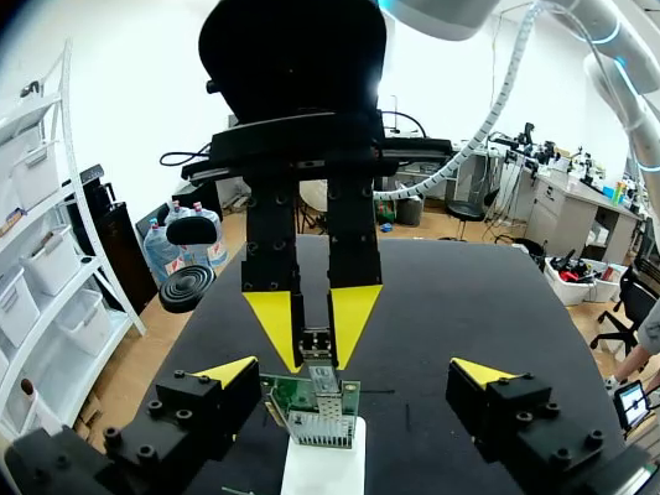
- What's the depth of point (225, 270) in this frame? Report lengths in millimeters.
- 506 mm
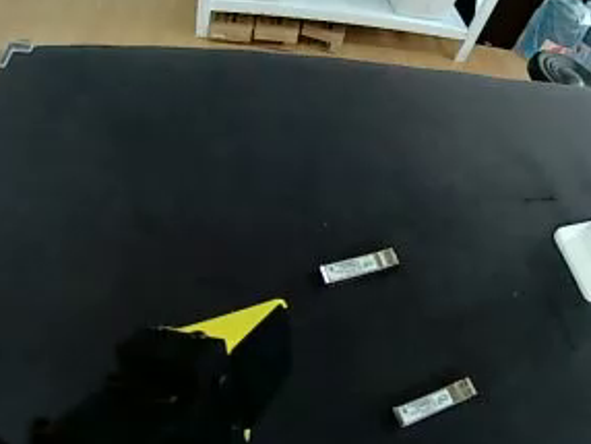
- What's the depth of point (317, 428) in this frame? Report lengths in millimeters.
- 249 mm
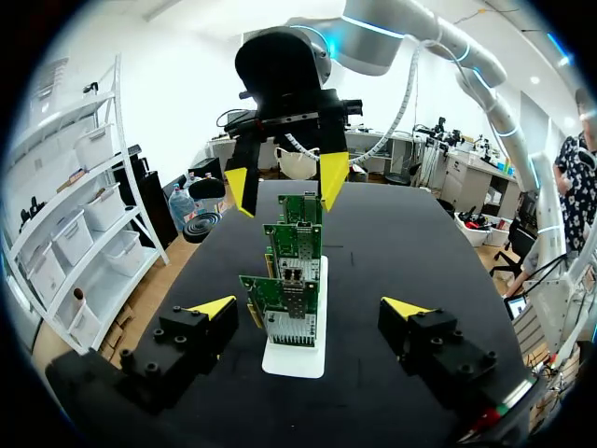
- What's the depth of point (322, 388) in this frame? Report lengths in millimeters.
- 183 mm
